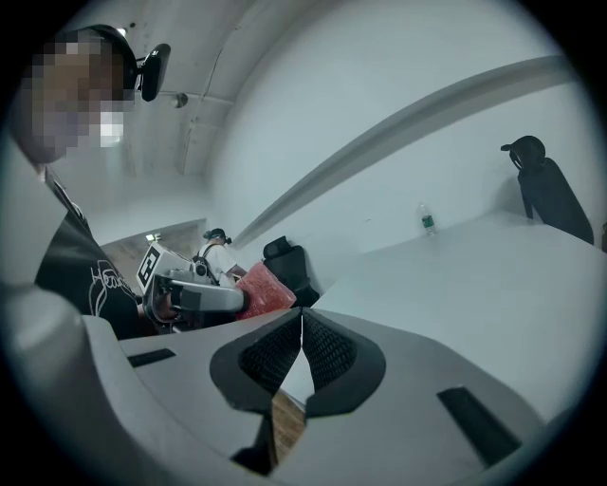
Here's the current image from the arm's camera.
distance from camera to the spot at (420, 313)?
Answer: 28 cm
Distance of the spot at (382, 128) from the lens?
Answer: 68 cm
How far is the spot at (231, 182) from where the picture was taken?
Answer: 178 cm
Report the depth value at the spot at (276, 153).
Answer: 116 cm
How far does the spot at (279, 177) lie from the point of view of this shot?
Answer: 121 cm
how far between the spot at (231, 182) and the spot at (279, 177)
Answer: 99 cm
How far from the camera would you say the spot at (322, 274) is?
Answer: 140 cm
